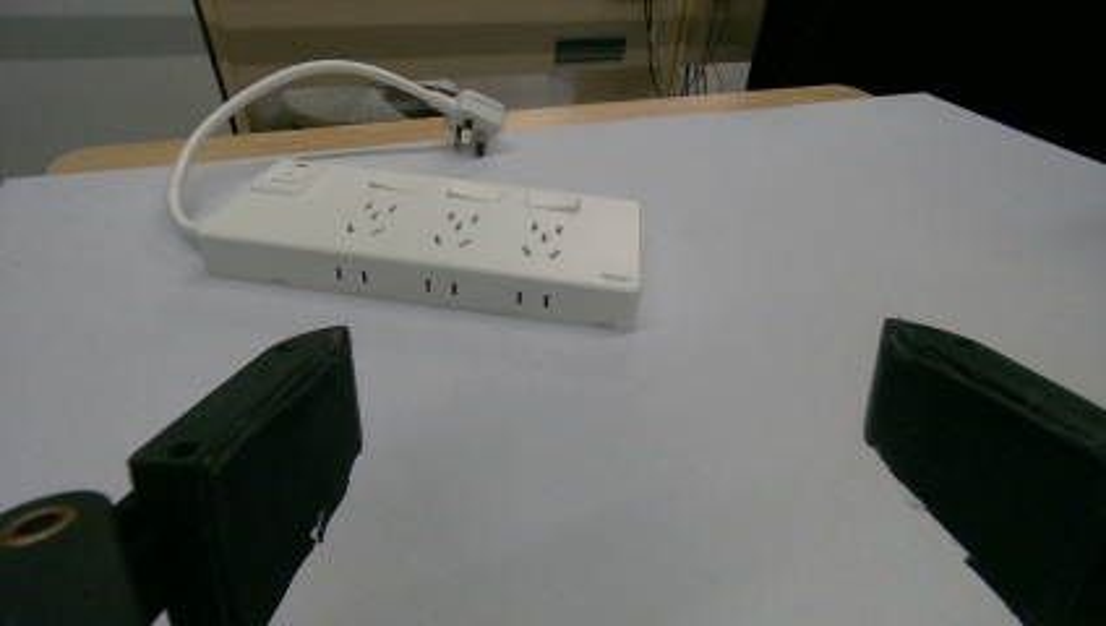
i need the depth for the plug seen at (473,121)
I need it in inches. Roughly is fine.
16 in

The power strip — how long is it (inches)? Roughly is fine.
8 in

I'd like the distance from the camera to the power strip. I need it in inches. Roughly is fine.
11 in

